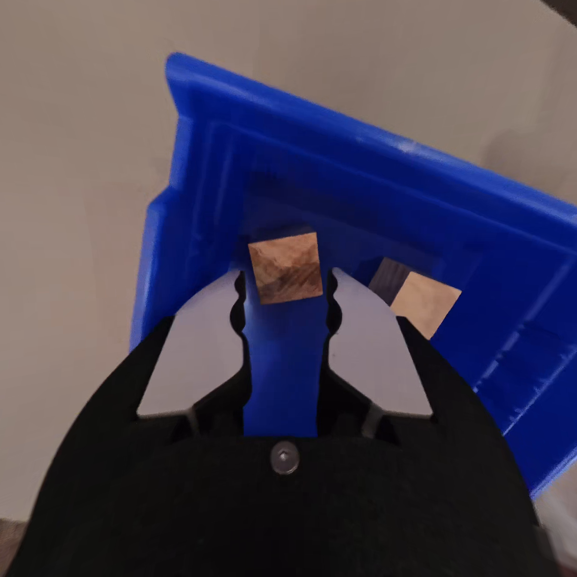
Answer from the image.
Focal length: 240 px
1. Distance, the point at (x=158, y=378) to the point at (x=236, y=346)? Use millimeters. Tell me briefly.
The 3D distance between the point at (x=158, y=378) and the point at (x=236, y=346) comes to 23 millimeters.
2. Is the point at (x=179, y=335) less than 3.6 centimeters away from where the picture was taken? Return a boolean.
false
